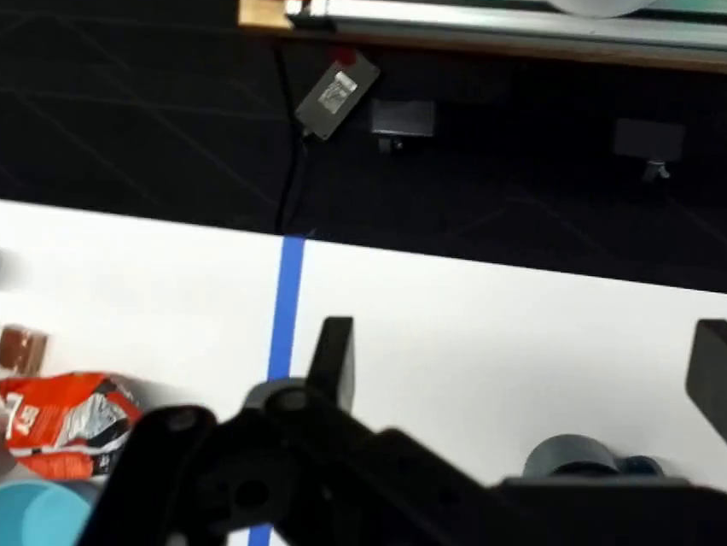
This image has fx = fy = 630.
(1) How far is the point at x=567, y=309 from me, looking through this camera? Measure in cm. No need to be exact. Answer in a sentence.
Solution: The camera is 60 cm from the point at x=567, y=309.
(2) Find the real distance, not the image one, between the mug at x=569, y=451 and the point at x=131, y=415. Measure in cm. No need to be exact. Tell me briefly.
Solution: Roughly 41 cm in a straight line.
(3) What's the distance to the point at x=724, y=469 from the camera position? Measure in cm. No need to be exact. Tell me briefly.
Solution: Looks like 59 cm.
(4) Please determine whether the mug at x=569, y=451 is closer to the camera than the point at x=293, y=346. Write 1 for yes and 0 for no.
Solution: 1
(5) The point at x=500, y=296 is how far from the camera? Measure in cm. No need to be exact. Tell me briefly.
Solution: 61 cm or so.
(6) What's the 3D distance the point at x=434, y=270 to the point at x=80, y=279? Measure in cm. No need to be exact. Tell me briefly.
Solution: About 37 cm.
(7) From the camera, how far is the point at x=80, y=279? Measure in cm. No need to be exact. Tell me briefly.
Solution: 68 cm.
